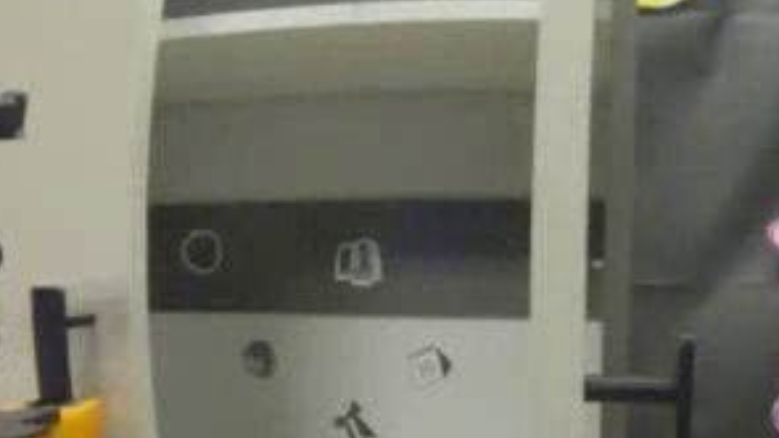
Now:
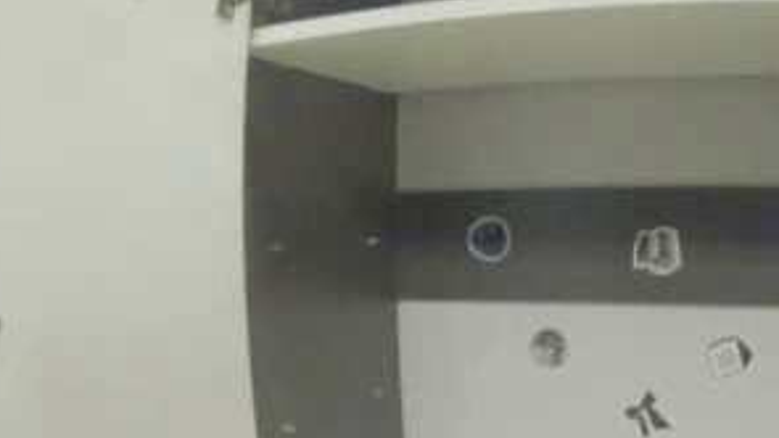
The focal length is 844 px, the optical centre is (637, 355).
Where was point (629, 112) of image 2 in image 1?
[334, 125]
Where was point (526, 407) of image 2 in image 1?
[238, 418]
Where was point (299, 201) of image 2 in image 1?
hidden
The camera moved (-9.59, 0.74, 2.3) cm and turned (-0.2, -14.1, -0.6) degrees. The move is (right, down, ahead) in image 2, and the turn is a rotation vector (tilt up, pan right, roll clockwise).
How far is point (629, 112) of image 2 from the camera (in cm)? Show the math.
Match in image 1: (334, 125)
Lens distortion: too large to triangulate
Depth by eye ≈ 82.5 cm
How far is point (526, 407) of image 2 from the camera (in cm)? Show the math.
Match in image 1: (238, 418)
Lens distortion: too large to triangulate
Depth by eye ≈ 90.0 cm
